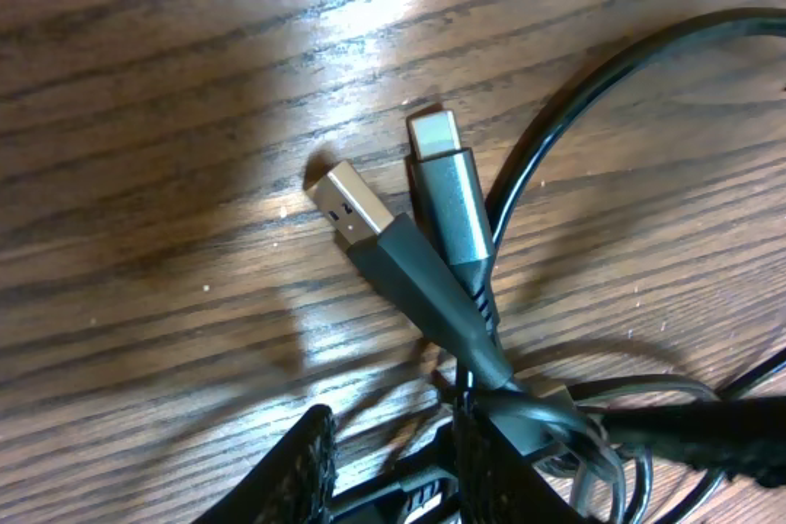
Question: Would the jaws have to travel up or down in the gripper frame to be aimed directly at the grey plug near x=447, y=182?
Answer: Up

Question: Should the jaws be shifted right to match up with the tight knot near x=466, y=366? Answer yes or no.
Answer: Yes

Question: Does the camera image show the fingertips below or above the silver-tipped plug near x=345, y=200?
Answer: Below

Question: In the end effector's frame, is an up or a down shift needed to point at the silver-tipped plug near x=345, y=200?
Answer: Up

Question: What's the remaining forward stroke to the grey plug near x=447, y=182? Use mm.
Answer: 13 millimeters

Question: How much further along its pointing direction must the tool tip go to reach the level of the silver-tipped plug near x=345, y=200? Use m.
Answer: 0.005 meters

